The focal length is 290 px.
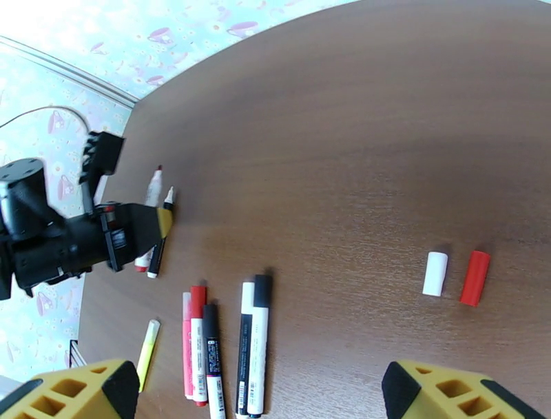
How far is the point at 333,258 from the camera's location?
24.9cm

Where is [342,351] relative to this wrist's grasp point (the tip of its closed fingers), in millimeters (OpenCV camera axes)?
(59, 51, 131)

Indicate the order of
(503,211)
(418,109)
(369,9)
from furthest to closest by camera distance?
(369,9) → (418,109) → (503,211)

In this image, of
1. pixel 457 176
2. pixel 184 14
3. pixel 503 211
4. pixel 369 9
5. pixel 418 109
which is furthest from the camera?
pixel 184 14

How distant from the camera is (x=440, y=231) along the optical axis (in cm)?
19.6

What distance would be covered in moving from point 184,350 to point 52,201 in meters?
0.590

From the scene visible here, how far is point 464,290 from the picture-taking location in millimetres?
164

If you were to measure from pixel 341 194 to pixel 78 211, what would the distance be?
70.9cm

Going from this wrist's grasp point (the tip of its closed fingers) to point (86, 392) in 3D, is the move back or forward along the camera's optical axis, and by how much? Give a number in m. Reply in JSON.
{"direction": "back", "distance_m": 0.030}

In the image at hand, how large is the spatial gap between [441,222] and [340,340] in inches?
4.97

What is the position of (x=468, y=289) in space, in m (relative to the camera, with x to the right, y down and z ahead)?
(0.140, 0.041, 0.162)

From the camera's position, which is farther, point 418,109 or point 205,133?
point 205,133

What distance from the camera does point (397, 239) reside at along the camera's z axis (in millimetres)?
217

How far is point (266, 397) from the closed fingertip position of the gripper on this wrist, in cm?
19.7

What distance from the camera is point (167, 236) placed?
412mm

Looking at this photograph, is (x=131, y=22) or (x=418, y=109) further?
(x=131, y=22)

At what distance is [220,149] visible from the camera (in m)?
0.384

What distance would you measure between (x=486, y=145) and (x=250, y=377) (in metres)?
0.300

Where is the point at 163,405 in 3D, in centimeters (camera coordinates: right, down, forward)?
(-15.1, 25.1, 33.8)

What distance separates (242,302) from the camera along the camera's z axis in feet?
0.918

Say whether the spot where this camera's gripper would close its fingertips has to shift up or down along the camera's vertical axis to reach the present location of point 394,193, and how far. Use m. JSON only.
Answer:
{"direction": "up", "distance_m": 0.080}

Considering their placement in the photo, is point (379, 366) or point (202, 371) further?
point (202, 371)

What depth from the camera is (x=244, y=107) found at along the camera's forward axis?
0.378 metres

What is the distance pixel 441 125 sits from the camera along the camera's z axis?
20.9 cm

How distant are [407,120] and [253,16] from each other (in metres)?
0.377

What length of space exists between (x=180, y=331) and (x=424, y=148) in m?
0.344

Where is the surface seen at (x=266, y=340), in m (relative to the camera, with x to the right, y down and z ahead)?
(-0.003, 0.104, 0.260)
